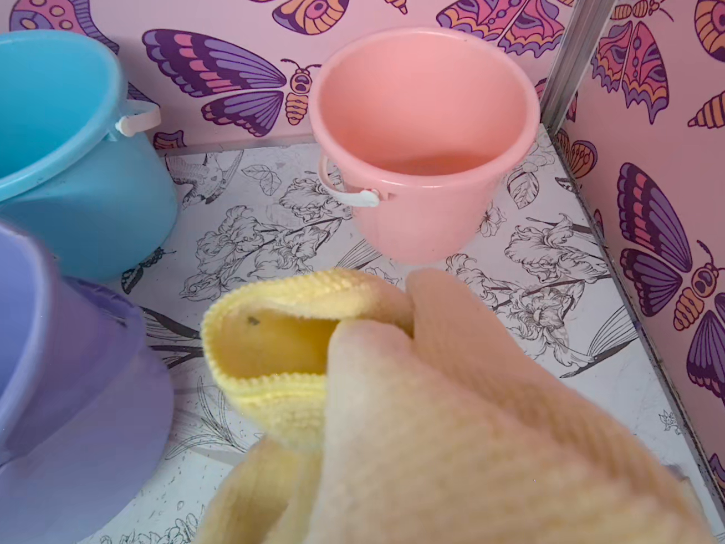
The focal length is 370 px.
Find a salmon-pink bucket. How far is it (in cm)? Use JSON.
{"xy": [423, 101], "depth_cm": 45.1}
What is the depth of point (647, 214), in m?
0.46
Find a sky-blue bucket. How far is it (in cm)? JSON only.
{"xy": [13, 122], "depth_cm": 40.1}
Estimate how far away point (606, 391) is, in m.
0.40
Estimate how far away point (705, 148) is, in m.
0.37
